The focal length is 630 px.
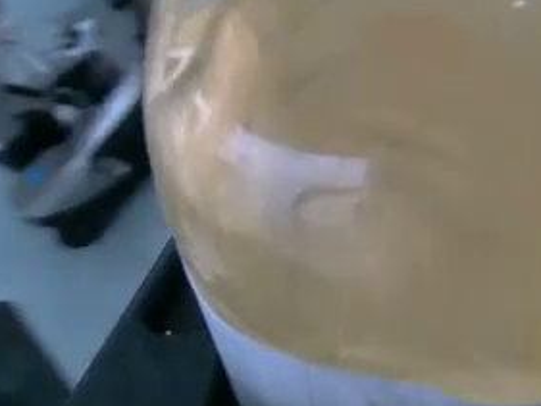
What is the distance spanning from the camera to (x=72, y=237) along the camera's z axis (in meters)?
1.960

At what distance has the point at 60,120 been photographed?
197.8 cm

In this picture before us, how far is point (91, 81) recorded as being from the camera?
77.83 inches

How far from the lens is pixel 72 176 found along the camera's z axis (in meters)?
1.880
